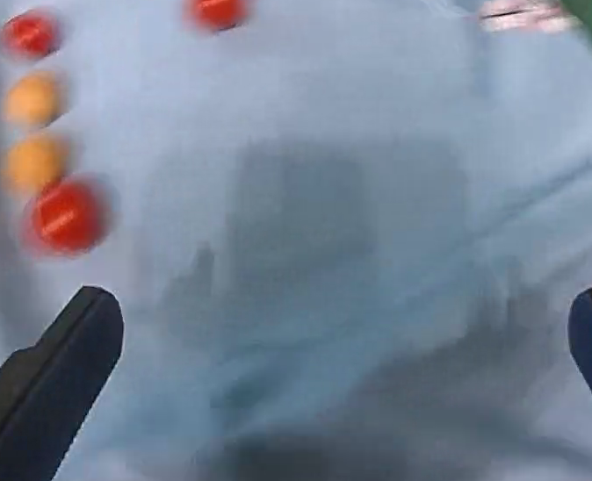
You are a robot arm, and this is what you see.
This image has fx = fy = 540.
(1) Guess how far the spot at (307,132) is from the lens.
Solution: Maybe 233 mm.
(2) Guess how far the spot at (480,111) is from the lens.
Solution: Maybe 229 mm.
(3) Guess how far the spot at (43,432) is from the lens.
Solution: Maybe 80 mm.
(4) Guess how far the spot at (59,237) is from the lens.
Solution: Maybe 199 mm.
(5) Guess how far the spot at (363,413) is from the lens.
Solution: Maybe 157 mm.
